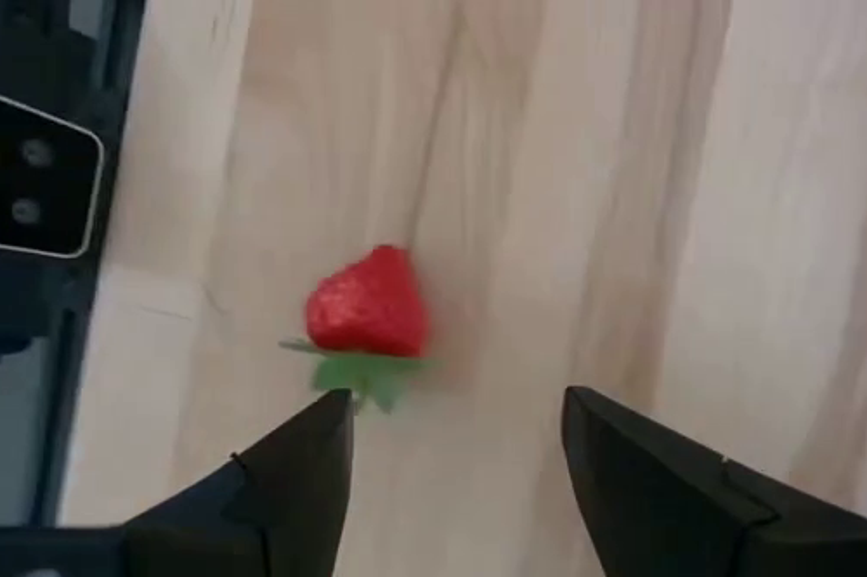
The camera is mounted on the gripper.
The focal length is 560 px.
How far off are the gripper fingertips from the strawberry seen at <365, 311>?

0.048 m

